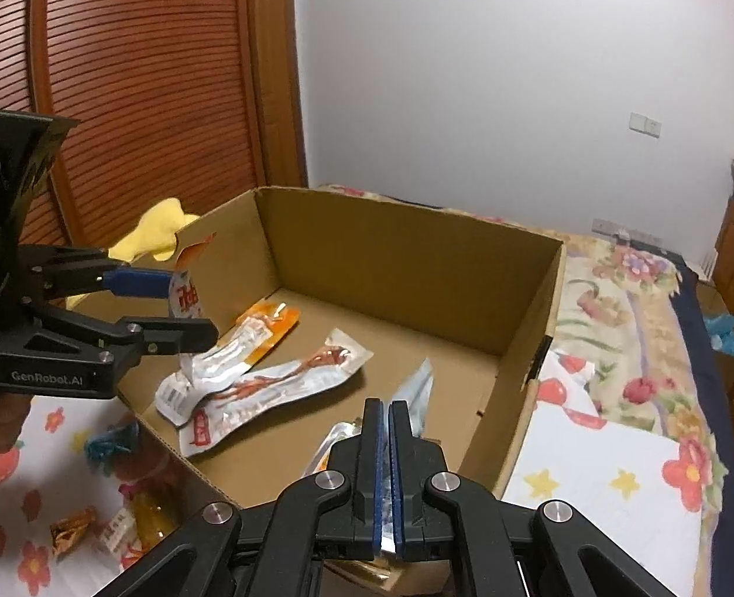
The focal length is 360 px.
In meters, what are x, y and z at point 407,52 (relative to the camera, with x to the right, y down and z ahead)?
(0.198, -1.305, 1.578)

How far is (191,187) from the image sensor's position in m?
0.960

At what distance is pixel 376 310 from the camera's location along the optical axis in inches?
13.91

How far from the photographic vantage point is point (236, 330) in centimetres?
36.0

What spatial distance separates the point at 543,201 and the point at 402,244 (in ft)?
5.761

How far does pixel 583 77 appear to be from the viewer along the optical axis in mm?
1248

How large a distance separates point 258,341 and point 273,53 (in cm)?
194.6

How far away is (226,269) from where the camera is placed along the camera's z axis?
0.347 m

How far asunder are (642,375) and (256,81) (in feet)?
4.523

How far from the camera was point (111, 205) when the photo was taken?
0.732 m

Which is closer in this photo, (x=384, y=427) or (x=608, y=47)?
(x=384, y=427)

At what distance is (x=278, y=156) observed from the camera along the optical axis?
1947 mm

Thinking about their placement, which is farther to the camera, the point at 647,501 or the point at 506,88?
the point at 506,88

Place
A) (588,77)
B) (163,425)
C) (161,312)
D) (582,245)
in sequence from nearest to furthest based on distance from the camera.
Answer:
(163,425), (161,312), (582,245), (588,77)

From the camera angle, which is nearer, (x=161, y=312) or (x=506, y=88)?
(x=161, y=312)

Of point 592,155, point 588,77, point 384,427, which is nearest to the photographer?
point 384,427

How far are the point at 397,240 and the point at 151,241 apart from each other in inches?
22.78

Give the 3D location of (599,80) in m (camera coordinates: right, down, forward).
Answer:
(1.081, -1.058, 1.216)

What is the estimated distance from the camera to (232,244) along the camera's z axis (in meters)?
0.346

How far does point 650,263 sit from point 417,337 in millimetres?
1085

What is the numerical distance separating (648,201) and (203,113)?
2.006 meters

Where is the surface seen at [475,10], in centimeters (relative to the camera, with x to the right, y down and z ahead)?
(50.7, -142.2, 129.2)

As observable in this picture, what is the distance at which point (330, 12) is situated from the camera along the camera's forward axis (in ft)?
5.201
